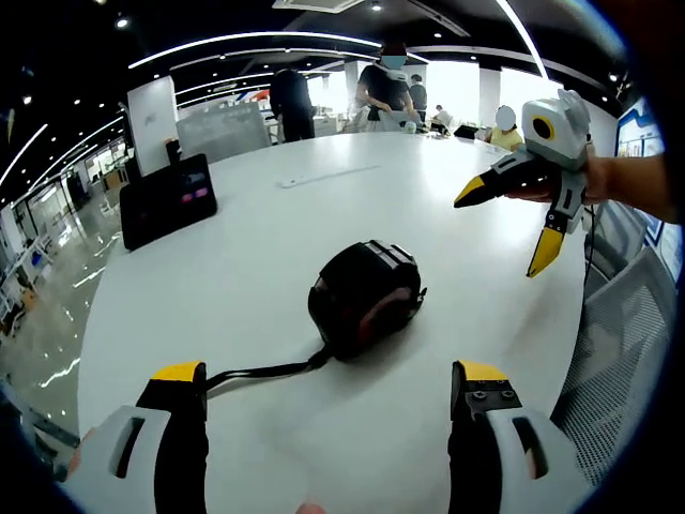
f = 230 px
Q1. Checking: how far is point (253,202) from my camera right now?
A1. 437 millimetres

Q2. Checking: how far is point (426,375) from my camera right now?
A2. 160 millimetres

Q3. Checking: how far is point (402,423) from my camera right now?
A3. 130 millimetres

